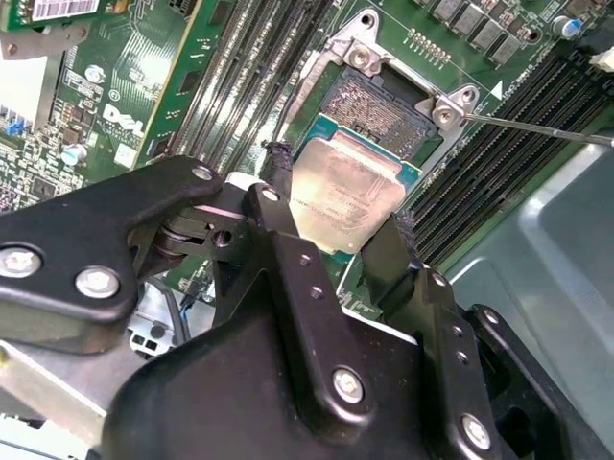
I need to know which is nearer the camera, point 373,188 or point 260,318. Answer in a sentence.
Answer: Point 373,188 and point 260,318 differ in depth, and the closer of them is point 260,318.
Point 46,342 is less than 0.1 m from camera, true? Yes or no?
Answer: yes
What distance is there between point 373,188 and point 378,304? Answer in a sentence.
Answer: The actual distance between point 373,188 and point 378,304 is close to 0.042 m.
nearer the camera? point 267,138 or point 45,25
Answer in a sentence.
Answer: Of the two, point 267,138 and point 45,25, the one nearest the camera is point 45,25.
